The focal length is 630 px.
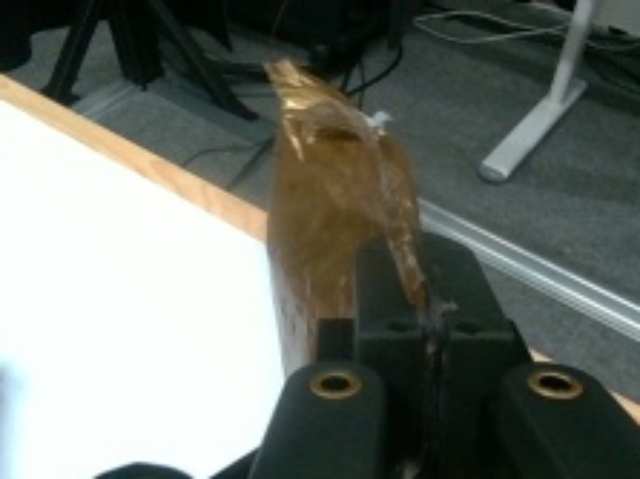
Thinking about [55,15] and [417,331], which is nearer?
[417,331]

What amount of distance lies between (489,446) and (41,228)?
0.442 m

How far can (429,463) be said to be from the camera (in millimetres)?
83

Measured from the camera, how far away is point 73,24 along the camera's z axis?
5.071 ft

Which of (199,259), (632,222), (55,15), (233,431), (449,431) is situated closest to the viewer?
(449,431)

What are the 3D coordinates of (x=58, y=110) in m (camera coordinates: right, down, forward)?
(-0.239, -0.118, 0.585)

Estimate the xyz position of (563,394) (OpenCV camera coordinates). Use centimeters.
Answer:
(2.8, 1.8, 6.9)

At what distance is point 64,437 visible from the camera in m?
0.347

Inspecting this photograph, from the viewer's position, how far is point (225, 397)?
36.2cm

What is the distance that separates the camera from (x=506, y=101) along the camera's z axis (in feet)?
5.505

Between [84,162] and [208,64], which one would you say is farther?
[208,64]

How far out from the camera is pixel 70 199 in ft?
1.571

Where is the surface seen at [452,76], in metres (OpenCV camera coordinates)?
(0.375, -0.462, 1.764)

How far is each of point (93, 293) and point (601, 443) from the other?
1.307 feet

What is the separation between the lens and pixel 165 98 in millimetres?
1686

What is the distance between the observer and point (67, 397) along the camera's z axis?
0.364 meters

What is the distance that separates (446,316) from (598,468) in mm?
28

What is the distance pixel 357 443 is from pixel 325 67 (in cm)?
175.5

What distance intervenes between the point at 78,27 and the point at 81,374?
1.381 meters

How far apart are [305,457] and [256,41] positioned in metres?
1.828

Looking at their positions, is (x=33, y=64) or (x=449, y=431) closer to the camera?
(x=449, y=431)

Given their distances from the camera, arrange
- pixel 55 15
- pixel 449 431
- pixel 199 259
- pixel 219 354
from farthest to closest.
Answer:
pixel 55 15 → pixel 199 259 → pixel 219 354 → pixel 449 431

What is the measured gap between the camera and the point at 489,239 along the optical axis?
52.54 inches
